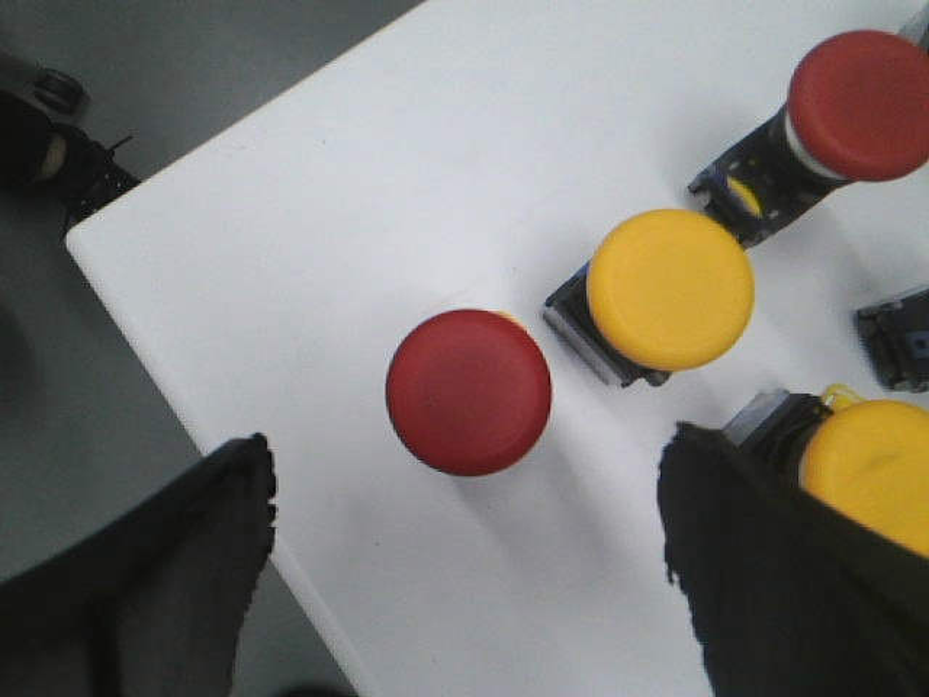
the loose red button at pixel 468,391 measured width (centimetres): 3.8
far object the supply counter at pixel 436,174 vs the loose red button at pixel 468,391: supply counter
